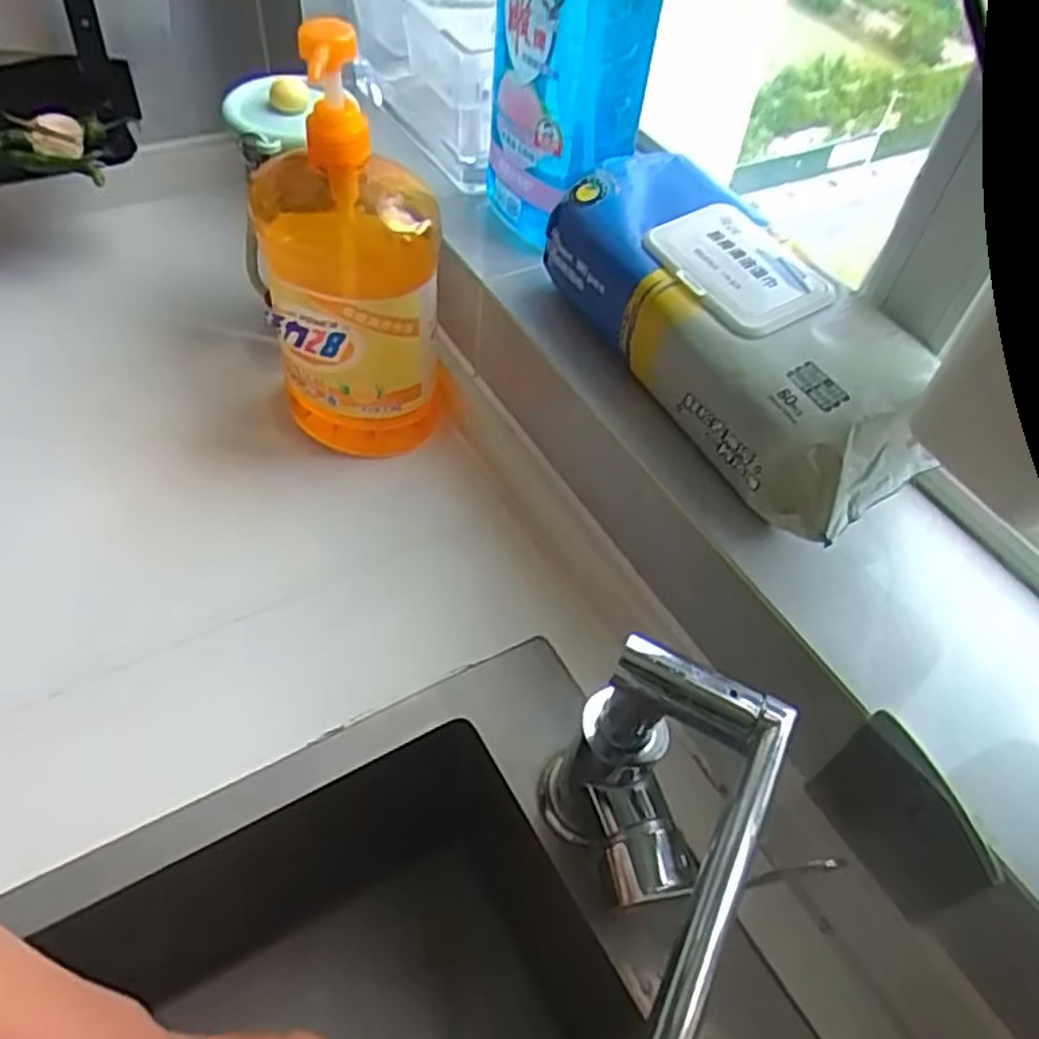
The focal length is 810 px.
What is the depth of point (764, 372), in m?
0.405
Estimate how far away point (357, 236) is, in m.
0.477
